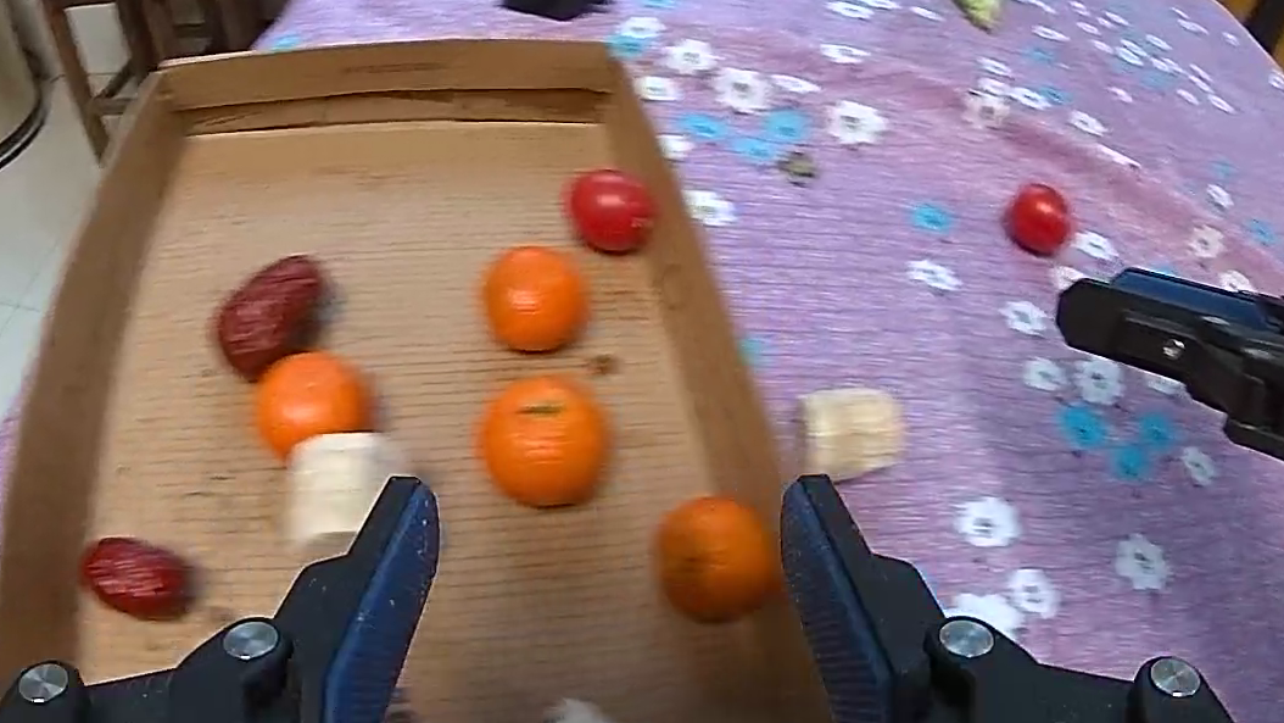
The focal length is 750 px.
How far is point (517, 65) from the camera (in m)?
0.308
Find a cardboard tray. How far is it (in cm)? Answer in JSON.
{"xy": [397, 160], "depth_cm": 29.9}
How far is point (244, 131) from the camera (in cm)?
29.9
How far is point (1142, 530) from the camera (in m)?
0.216
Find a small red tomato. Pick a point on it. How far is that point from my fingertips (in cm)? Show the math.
Where the fingertips would meet: pixel (606, 494), depth ≈ 13.1 cm
Small red tomato: pixel (607, 205), depth ≈ 26.5 cm
Forward = object depth - fingertip depth = 26.5 - 13.1 = 13.4 cm
Right of the fingertips ≈ 0.0 cm
Down from the fingertips ≈ -6.7 cm
Straight-line distance = √(forward² + right² + down²) = √(13.4² + 0.0² + (-6.7)²) = 15.0 cm
